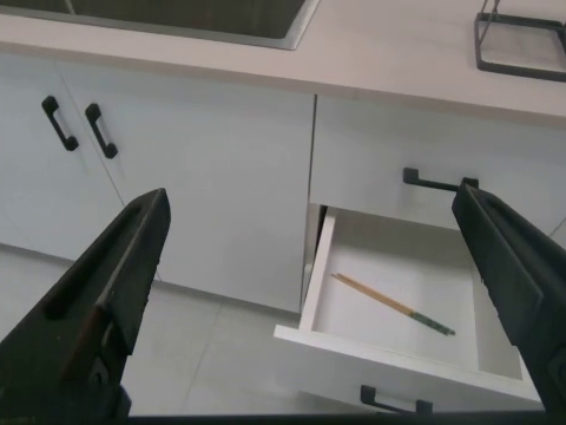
The chopstick seen at (393,303) and the spot at pixel (264,163) are 15 in apart.
The range from the camera to the chopstick seen at (393,303) is 30 in.
The distance between the lens and the spot at pixel (314,337) is 21 in.
The drawer seen at (315,272) sits 25 in from the camera.
